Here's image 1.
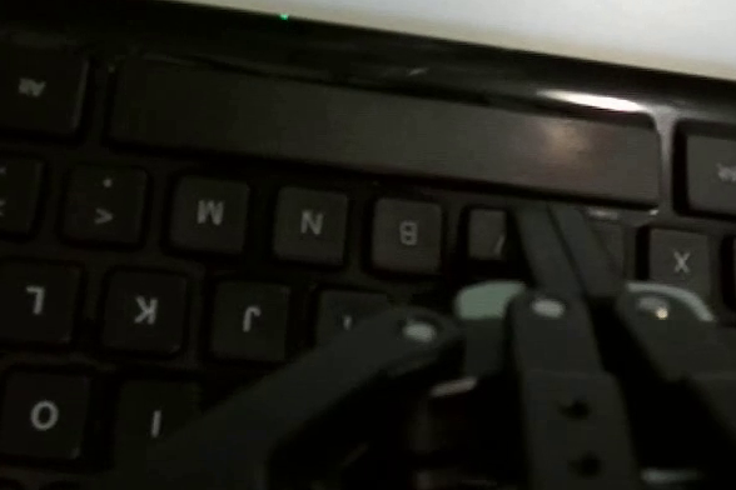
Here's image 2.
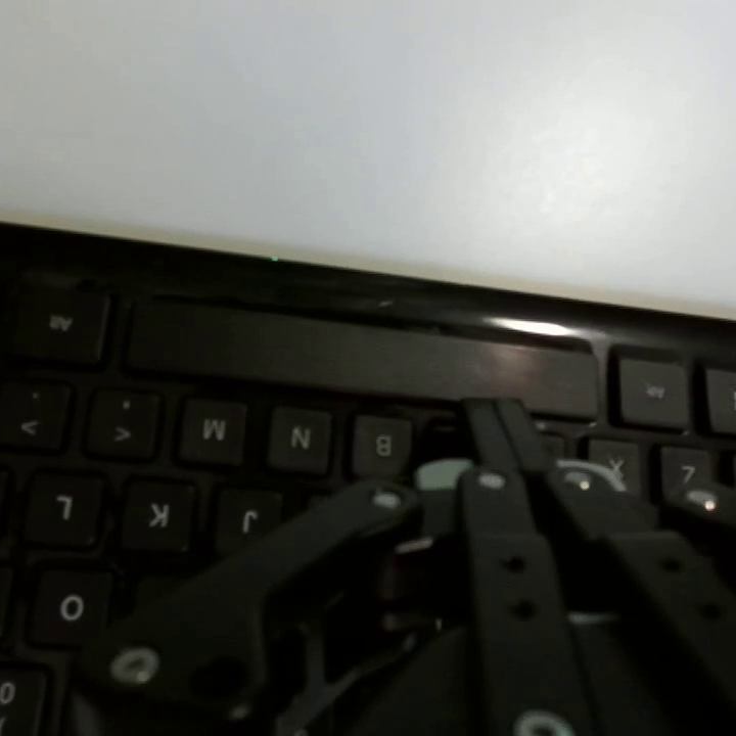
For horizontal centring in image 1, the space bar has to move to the right.
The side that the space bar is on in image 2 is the left.
